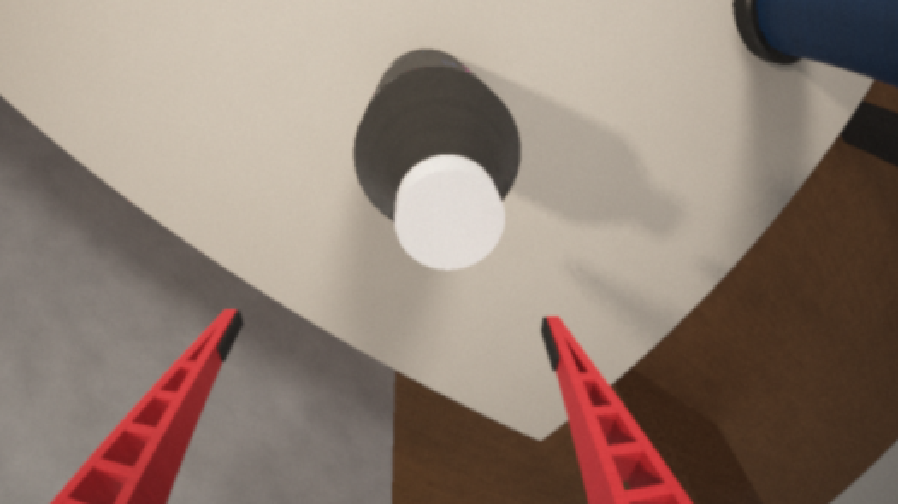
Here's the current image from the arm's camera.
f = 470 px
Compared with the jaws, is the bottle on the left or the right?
right
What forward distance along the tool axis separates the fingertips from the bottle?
5 mm
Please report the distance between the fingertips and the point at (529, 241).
243 mm
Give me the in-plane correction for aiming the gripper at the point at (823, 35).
right: 262 mm, up: 102 mm
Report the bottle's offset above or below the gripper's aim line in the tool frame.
up: 41 mm
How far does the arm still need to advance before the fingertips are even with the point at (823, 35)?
125 mm
